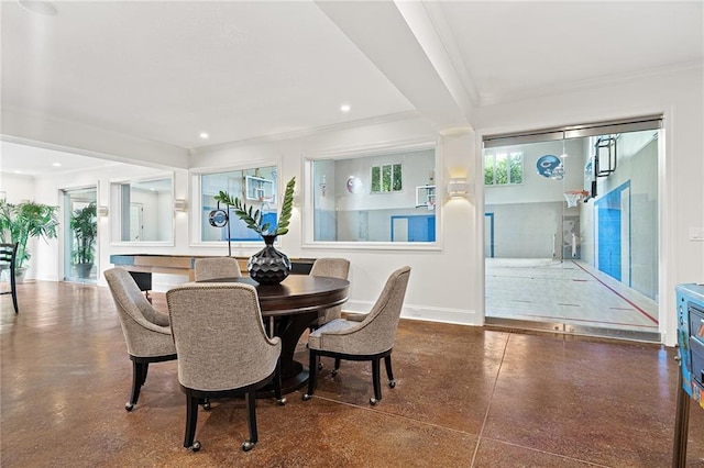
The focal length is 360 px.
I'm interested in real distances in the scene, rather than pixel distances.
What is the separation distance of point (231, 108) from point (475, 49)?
2981 millimetres

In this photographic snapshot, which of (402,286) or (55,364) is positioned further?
(55,364)

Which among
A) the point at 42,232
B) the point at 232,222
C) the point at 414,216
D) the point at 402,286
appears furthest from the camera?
the point at 42,232

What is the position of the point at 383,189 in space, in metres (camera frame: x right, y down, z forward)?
(0.48, -0.68, 5.43)

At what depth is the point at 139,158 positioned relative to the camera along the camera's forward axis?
5898 millimetres

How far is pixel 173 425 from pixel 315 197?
4.07 metres

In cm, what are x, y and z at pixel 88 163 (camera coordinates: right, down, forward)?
(-575, -155, 775)

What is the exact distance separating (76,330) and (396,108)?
189 inches

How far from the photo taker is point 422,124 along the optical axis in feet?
15.6

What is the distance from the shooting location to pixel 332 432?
2.06 meters

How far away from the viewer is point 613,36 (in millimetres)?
2939

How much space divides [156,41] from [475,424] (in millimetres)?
3671

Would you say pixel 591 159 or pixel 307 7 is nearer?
pixel 307 7

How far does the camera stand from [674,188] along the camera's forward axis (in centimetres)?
350

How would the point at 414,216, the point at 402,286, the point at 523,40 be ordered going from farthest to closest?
the point at 414,216, the point at 523,40, the point at 402,286

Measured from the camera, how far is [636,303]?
13.1ft

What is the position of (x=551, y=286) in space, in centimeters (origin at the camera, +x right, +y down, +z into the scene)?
(244, 64, 434)

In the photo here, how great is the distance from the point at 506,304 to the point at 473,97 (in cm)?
259

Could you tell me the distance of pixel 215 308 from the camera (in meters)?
1.75

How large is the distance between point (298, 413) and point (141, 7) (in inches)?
116

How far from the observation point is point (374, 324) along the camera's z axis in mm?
2348

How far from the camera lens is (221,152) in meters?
6.42

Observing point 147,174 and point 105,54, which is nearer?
point 105,54
